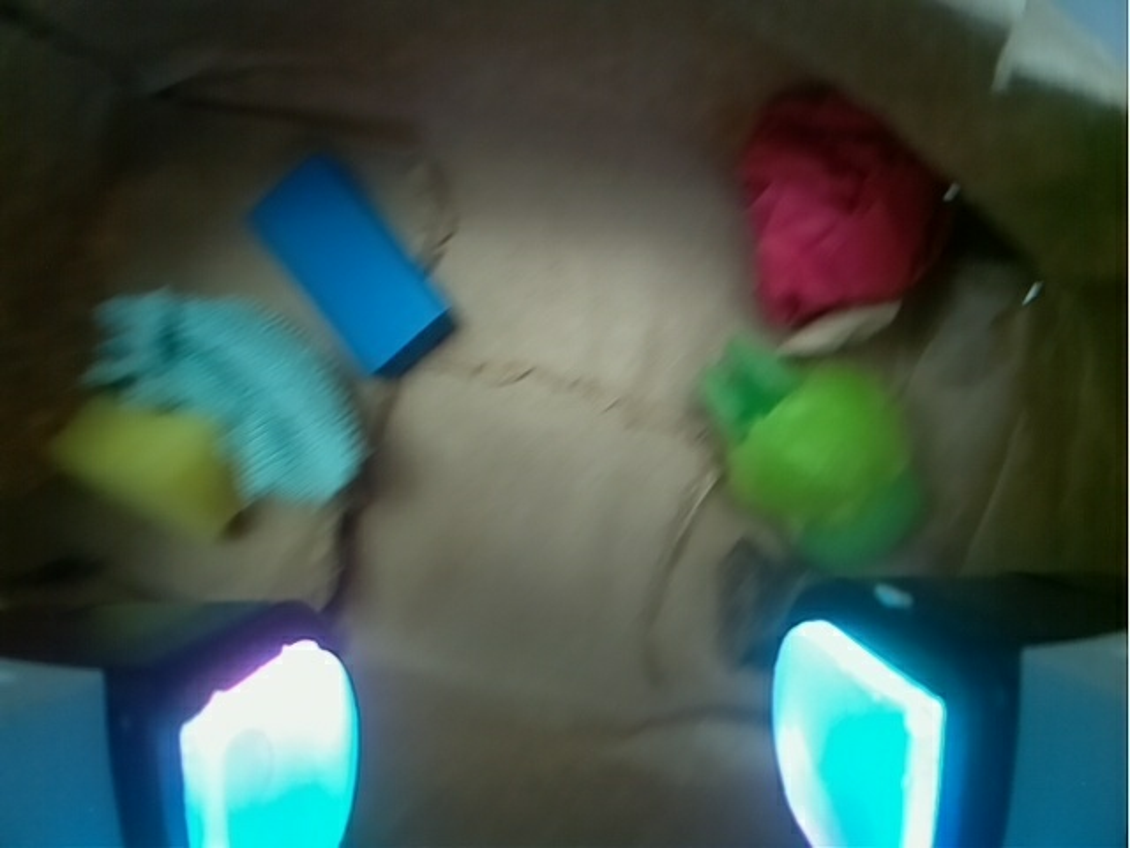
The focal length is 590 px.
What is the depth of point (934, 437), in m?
0.166
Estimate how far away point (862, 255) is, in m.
0.139
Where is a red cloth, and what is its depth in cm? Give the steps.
Location: (844, 207)
Edges: (831, 94), (859, 304)
Size in pixels = sqrt((859 - 831)**2 + (304 - 94)**2) = 212 px
Physical size ~ 5.4 cm
Depth = focal length * physical size / size in pixels = 590 * 5.4 / 212 = 15.0 cm
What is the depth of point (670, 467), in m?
0.186
